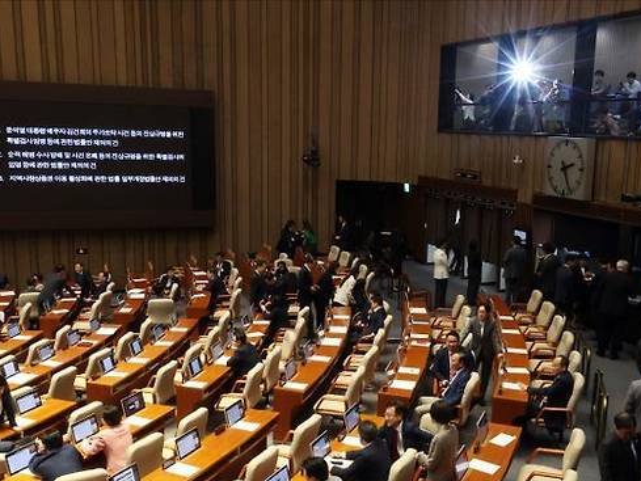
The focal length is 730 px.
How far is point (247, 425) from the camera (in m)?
7.770
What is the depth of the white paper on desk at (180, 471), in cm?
666.0
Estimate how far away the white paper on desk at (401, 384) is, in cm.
896.9
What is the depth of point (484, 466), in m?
6.586
